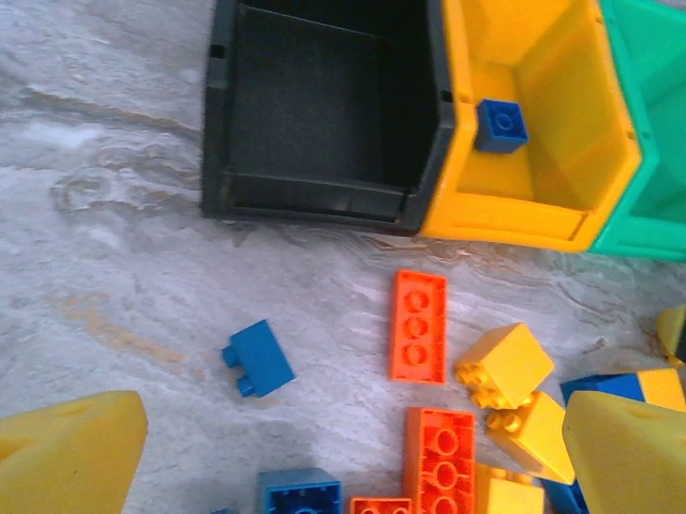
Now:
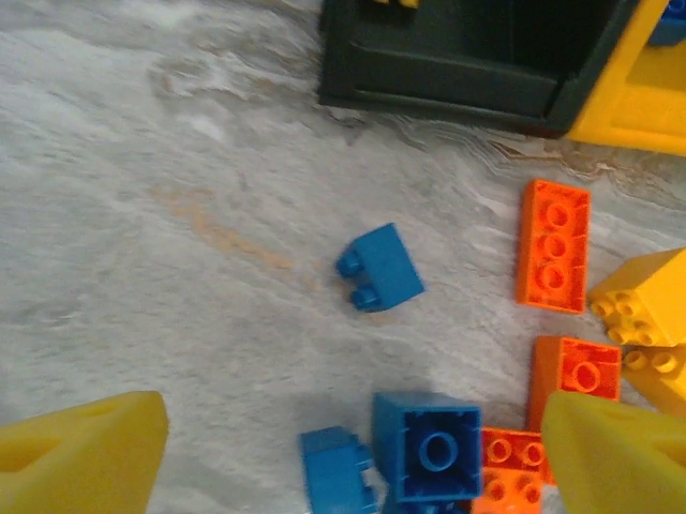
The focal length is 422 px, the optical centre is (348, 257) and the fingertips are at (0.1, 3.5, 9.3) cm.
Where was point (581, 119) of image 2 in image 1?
[428, 221]
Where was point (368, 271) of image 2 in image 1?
[243, 363]
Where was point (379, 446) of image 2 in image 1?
out of view
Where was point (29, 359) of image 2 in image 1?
out of view
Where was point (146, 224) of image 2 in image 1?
[40, 328]
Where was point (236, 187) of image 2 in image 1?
[130, 290]
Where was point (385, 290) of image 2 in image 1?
[260, 379]
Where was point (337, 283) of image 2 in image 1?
[224, 371]
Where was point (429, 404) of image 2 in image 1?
[297, 481]
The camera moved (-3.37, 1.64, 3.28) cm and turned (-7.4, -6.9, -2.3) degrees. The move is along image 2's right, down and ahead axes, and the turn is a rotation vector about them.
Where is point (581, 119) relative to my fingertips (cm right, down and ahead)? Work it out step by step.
Match in image 1: (428, 221)
Lens distortion: small
Without the rotation = (428, 221) rotated by (7.4, 6.9, 2.3) degrees = (487, 168)
Shift in x = 487 − 581 = -94 px
Pixels from centre = 487 − 348 = 139 px
Depth = (focal length × move right − pixels from centre × move ahead) ÷ shift = (422 × (-3.37) − 139 × 3.28) ÷ (-94) = (-1422.14 − 455.92) ÷ (-94) = -1878.06 ÷ (-94) = 20.0 cm
Right of the camera ≈ 11.2 cm
Down from the camera ≈ -6.6 cm
Offset = (right, down, depth) − fingertips = (11.2, -6.6, 20.0) − (0.1, 3.5, 9.3) = (11.1, -10.1, 10.7) cm
Would closing now pinch that exact spot? no
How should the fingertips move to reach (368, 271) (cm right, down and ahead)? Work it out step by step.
Match in image 1: (243, 363)
Lens distortion: small
Without the rotation = (243, 363) rotated by (7.4, 6.9, 2.3) degrees = (295, 302)
Shift in x = 295 − 368 = -73 px
Pixels from centre = 295 − 348 = -53 px
Depth = (focal length × move right − pixels from centre × move ahead) ÷ shift = (422 × (-3.37) − (-53) × 3.28) ÷ (-73) = (-1422.14 − (-173.84)) ÷ (-73) = -1248.3 ÷ (-73) = 17.1 cm
Right of the camera = (x − centre x) × depth ÷ focal length = (368 − 348) × 17.1 ÷ 422 = 0.8 cm
Down from the camera = (y − centre y) × depth ÷ focal length = (271 − 257) × 17.1 ÷ 422 = 0.6 cm
Offset = (right, down, depth) − fingertips = (0.8, 0.6, 17.1) − (0.1, 3.5, 9.3) = (0.7, -2.9, 7.8) cm
Would closing now pinch that exact spot? no
